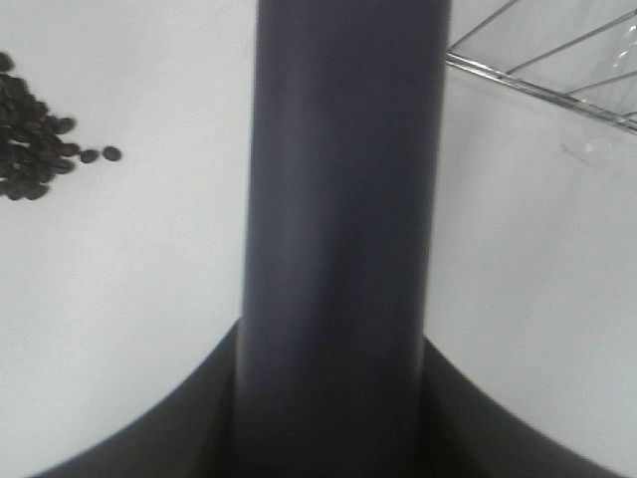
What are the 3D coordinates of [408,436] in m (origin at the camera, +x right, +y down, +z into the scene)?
(0.014, 0.035, 0.081)

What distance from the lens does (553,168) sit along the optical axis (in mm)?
299

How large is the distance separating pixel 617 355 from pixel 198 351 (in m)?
0.263

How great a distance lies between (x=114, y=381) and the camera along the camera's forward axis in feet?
0.941

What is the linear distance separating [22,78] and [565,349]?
1.150 feet

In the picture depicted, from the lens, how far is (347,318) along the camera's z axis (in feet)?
0.236

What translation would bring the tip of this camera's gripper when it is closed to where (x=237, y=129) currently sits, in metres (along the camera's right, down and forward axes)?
(-0.045, -0.082, 0.156)

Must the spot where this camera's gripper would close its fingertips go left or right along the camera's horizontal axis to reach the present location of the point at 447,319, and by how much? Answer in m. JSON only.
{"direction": "right", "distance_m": 0.078}

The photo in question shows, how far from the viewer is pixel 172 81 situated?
0.269m

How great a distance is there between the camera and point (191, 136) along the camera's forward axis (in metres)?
0.274

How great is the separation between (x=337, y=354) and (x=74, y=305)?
250 mm

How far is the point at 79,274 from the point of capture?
27.7cm

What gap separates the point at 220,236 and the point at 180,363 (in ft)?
0.256

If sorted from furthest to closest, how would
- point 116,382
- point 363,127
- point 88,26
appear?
point 116,382 > point 88,26 > point 363,127

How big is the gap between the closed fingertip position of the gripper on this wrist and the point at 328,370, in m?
0.048

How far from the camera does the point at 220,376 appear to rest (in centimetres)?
8.8

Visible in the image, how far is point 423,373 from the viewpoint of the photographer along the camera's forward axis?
0.291ft

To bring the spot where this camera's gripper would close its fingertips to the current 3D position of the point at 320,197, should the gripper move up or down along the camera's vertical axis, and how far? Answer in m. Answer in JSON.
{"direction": "up", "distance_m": 0.035}

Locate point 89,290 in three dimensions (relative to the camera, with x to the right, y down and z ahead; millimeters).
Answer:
(-128, 38, 279)

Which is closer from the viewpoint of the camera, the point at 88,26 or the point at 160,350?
the point at 88,26

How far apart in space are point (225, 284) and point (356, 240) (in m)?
0.227

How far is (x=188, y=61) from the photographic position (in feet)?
0.882

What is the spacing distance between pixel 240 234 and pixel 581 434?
25.7cm

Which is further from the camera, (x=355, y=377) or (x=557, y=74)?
(x=557, y=74)

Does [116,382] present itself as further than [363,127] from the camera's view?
Yes

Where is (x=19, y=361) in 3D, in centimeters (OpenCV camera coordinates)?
(-16.6, 7.8, 27.9)

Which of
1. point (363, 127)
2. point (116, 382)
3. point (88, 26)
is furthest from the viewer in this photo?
point (116, 382)
